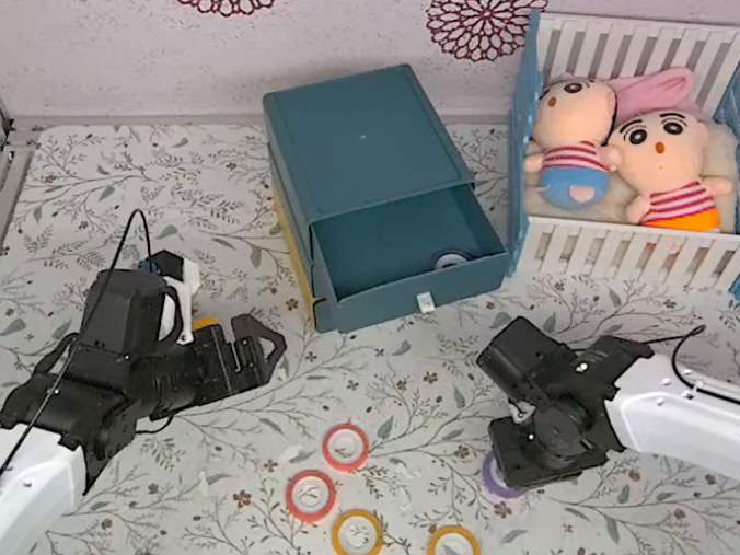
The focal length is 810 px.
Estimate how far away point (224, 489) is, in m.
0.89
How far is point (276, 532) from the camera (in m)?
0.86
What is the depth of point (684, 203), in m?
1.01
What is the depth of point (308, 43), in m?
1.19
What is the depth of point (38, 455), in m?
0.54
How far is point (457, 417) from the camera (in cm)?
93.9
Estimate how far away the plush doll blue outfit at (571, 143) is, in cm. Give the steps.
True size ≈ 17.1 cm
Endpoints: (565, 208), (577, 78)
Size in the image = sqrt((577 - 565)^2 + (208 - 78)^2) = 131 px
Depth = focal length * true size / size in the image = 810 * 17.1 / 131 = 105.7 cm
